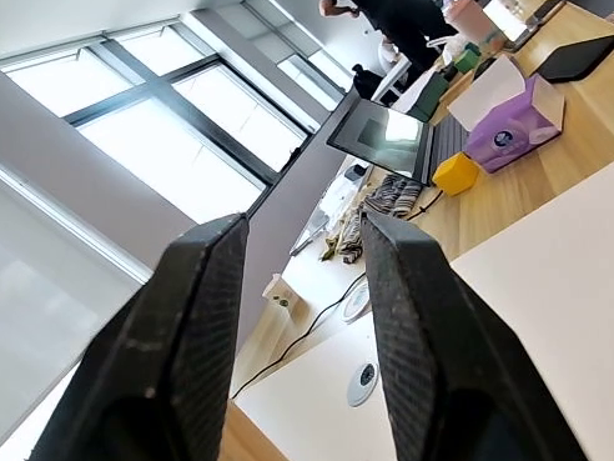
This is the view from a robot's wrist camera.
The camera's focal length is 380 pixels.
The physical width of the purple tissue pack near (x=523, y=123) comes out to 0.080 m.
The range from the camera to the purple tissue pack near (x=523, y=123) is 0.532 m.
